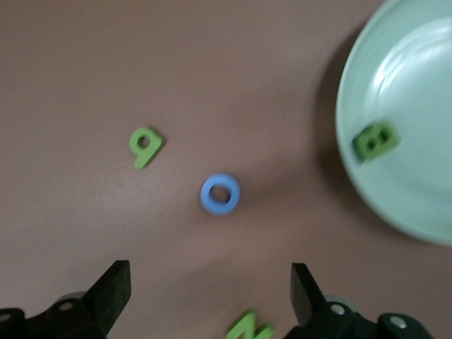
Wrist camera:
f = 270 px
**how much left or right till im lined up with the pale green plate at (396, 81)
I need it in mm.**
149 mm to the right

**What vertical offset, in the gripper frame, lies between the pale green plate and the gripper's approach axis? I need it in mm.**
132 mm up

